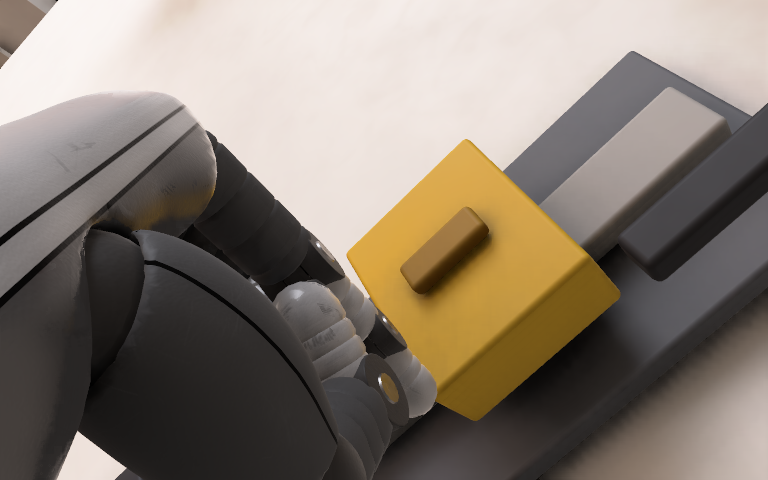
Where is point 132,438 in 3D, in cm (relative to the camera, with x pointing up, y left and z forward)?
(-2.5, 3.2, 8.2)

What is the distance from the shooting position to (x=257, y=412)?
0.087 metres

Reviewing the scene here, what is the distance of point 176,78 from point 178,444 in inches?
20.14

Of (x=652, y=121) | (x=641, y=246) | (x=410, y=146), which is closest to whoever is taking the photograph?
(x=641, y=246)

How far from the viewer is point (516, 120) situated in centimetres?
29.2

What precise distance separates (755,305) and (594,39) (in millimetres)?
142

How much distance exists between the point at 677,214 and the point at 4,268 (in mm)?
127

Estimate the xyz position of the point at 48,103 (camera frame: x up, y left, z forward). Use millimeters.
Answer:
(155, 380, 731)

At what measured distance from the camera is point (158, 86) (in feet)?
1.840

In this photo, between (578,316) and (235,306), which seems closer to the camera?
(235,306)

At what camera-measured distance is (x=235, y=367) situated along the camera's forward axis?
0.279 ft

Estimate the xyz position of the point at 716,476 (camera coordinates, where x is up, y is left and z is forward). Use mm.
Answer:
(-67, -95, 183)

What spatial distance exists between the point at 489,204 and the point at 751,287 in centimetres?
7.9

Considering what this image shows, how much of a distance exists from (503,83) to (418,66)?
6.3cm

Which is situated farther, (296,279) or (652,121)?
(652,121)

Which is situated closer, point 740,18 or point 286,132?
point 740,18

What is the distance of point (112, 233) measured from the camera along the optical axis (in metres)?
0.087

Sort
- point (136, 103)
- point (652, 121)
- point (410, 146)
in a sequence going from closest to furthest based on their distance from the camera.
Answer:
point (136, 103), point (652, 121), point (410, 146)

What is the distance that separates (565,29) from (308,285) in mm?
218

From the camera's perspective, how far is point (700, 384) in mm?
197

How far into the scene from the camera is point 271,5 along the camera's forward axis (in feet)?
1.638

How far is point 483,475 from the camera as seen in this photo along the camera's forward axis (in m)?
0.207

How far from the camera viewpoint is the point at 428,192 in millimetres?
220
